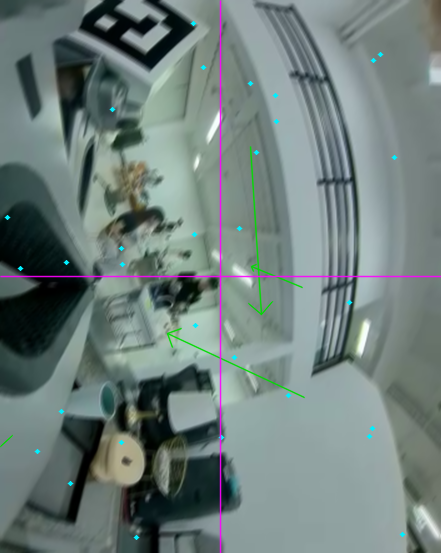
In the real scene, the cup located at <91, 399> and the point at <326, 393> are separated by 355 cm, point to point.
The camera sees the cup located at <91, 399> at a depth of 30 cm.
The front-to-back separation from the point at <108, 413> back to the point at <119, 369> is 158 cm.
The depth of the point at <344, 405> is 239 cm.
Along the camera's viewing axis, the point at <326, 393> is 269 cm out.
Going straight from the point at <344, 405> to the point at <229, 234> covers 424 cm.
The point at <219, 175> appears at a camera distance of 455 cm.
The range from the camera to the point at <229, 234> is 482 cm.
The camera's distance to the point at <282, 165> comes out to 196 cm.
